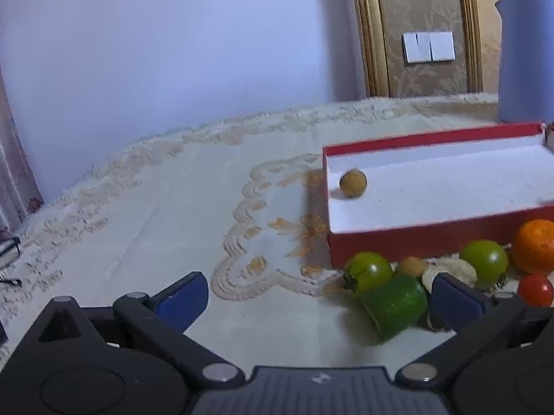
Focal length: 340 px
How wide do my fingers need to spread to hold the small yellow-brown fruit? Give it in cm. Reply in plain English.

A grasp on the small yellow-brown fruit requires a jaw opening of about 3 cm.

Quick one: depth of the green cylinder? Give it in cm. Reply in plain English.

The photo places the green cylinder at a depth of 18 cm.

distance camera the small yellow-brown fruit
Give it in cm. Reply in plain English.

The depth of the small yellow-brown fruit is 33 cm.

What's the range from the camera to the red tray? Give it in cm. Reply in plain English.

Looking through the camera, the red tray is about 23 cm away.

